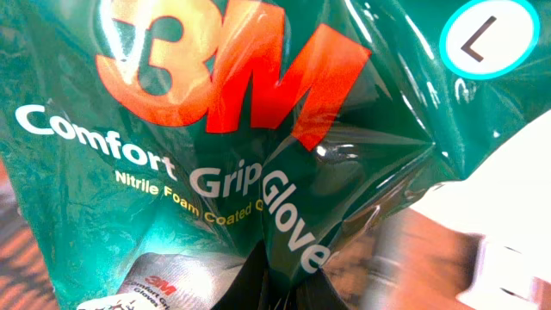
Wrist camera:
**Question:** Say the depth of the point at (467, 228).
A) 389 millimetres B) 624 millimetres
**Answer:** B)

**Question:** Of the point at (519, 175) and the point at (461, 272), which has the smaller depth?
A) the point at (519, 175) B) the point at (461, 272)
**Answer:** A)

**Question:** How much distance separates the camera from the point at (380, 259)?
A) 284 millimetres B) 2088 millimetres C) 1074 millimetres D) 553 millimetres
**Answer:** D)

**Question:** the depth at the point at (407, 257)?
A) 1795 millimetres B) 1012 millimetres C) 570 millimetres
**Answer:** C)

